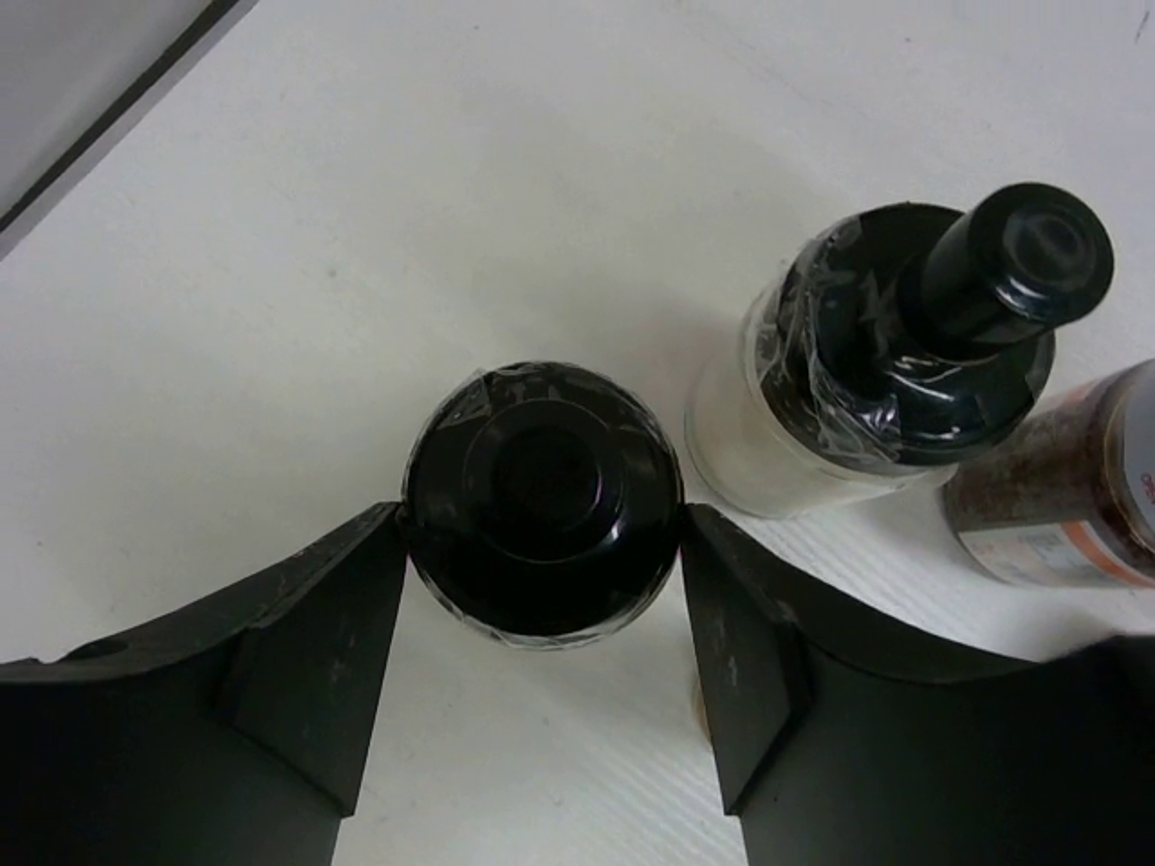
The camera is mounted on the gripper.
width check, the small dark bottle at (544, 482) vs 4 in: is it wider no
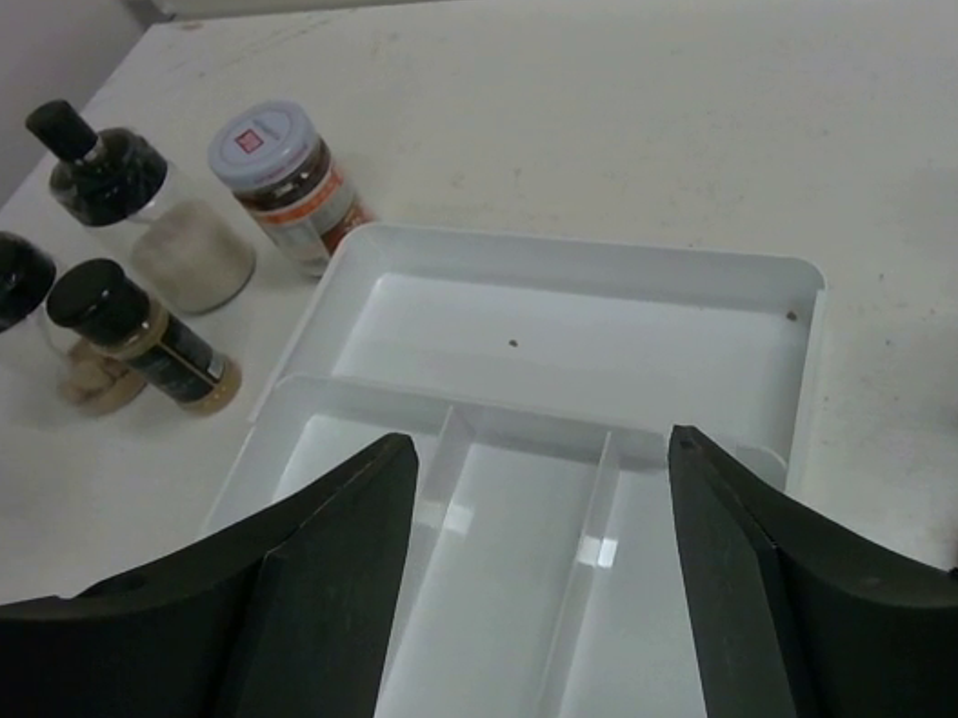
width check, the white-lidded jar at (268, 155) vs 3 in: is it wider no
